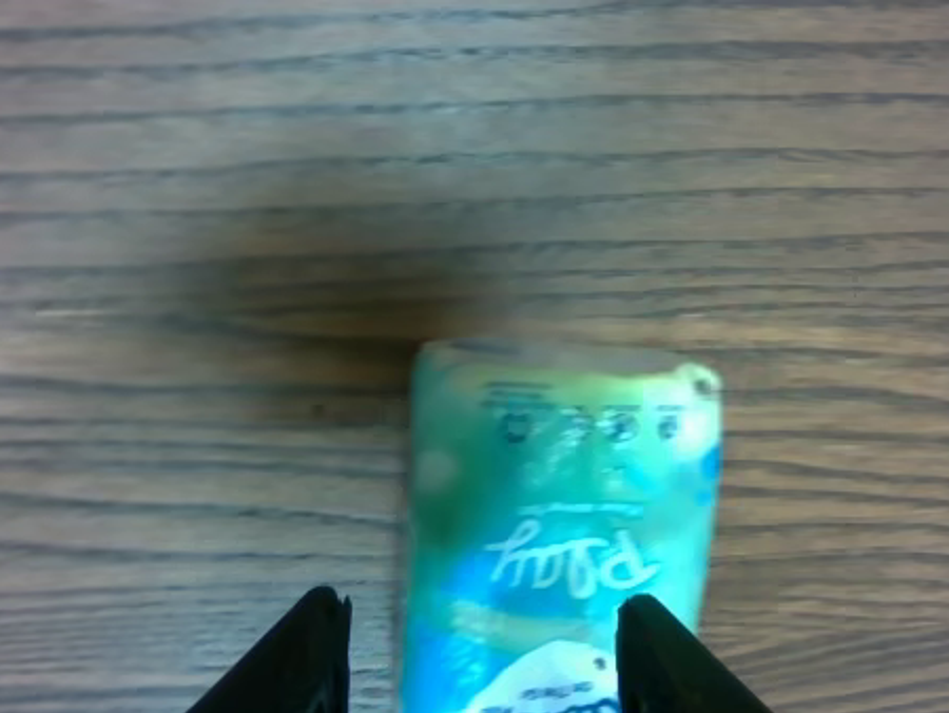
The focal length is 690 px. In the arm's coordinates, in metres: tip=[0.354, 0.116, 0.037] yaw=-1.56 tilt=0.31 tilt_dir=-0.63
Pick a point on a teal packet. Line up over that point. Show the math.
Teal packet: pixel (566, 431)
Spot straight below the gripper: (484, 579)
Gap right in the image ≈ 0.012 m
Gap up in the image ≈ 0.024 m
Image right, in the arm's axes = (cos(yaw), sin(yaw)) = (cos(-1.56), sin(-1.56)) = (0.011, -1.000)
Image up, in the arm's axes = (-sin(yaw), cos(yaw)) = (1.000, 0.011)
Move = gap right × image right + gap up × image up = 0.012 × (0.011, -1.000) + 0.024 × (1.000, 0.011) = (0.024, -0.012) m
New position = tip + move = (0.354, 0.116) + (0.024, -0.012) = (0.378, 0.104) m
Length of the move = √(0.024² + (-0.012)²) = 0.027 m
Lined up to begin with (within 0.02 m)? 0.027 ≥ 0.02, so no
